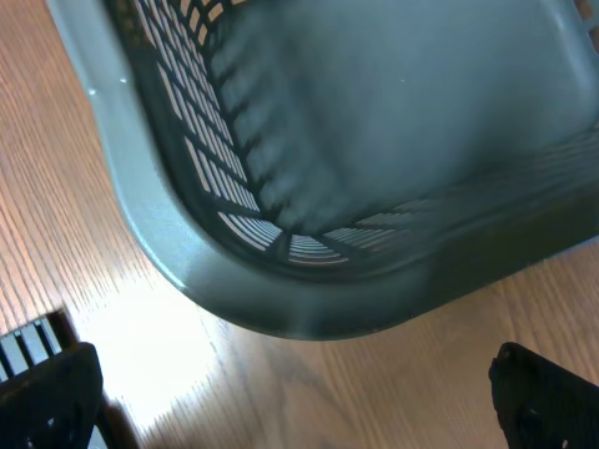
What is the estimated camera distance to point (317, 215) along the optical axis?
1.295 ft

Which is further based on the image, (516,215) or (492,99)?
(492,99)

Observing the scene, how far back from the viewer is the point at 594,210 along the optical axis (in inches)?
6.02

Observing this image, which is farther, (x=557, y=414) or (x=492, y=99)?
(x=492, y=99)

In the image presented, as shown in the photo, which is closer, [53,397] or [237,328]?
[53,397]

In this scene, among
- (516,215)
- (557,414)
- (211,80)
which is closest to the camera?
(557,414)

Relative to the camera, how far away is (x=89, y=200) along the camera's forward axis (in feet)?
1.329

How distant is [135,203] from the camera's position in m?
0.140

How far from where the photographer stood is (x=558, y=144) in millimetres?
413

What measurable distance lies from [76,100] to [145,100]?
13.17 inches

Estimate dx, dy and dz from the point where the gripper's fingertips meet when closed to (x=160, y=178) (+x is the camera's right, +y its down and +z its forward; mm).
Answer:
(-45, -50, 44)

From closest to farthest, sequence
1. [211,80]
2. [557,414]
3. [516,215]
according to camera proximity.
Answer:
[557,414] → [516,215] → [211,80]

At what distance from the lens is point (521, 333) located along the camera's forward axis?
1.369 feet

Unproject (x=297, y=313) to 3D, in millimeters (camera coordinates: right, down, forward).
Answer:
(-1, 30, 137)

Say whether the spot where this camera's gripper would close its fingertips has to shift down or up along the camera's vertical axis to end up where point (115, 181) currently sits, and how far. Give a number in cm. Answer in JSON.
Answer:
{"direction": "up", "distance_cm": 4.9}

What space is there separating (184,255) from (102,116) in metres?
0.057

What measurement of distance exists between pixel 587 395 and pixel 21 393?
3.80 inches

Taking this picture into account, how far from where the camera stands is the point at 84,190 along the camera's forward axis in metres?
0.406

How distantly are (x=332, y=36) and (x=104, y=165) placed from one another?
0.876 ft

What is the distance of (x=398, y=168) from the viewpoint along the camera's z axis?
40.5 centimetres

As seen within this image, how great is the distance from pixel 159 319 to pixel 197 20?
290mm

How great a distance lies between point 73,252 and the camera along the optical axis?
0.400 meters

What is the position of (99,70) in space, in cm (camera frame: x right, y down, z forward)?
(-7.1, -5.4, 14.1)

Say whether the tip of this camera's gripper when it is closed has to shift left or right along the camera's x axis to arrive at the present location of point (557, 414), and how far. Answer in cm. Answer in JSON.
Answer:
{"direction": "right", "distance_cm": 4.9}

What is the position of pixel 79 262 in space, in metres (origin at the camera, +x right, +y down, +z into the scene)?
(-0.221, 0.038, 0.400)

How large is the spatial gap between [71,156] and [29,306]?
15.5cm

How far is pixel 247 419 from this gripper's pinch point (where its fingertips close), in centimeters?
34.2
